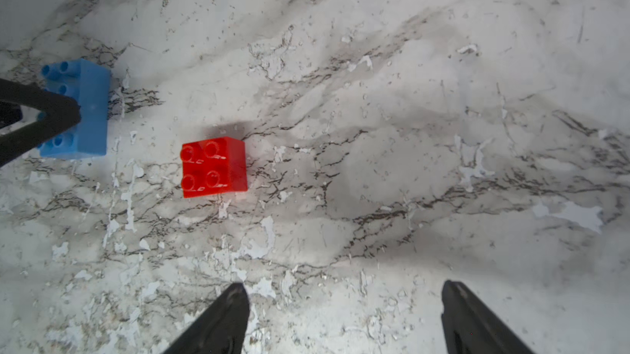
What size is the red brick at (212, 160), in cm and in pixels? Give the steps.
True size ≈ 3.1 cm
Endpoints: (210, 139), (216, 194)
Size in the image = √((216 - 210)² + (194 - 139)²) = 55 px
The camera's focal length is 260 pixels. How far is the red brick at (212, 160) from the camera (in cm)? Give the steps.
Distance = focal length × true size / size in the image = 260 × 3.1 / 55 = 14.7 cm
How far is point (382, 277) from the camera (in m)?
0.148
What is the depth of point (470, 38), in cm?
15.6
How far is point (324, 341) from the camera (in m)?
0.149
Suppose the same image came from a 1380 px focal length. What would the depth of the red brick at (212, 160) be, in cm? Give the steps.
Distance = focal length × true size / size in the image = 1380 × 3.1 / 55 = 77.8 cm
